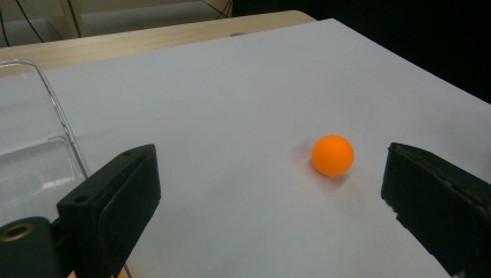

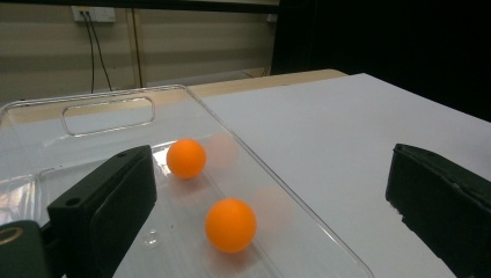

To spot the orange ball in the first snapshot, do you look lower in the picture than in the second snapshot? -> no
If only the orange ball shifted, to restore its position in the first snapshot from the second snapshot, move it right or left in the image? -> right
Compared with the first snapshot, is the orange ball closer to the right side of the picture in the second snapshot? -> no
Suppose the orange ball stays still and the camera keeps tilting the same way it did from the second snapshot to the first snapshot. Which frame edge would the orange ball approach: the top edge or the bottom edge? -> the top edge
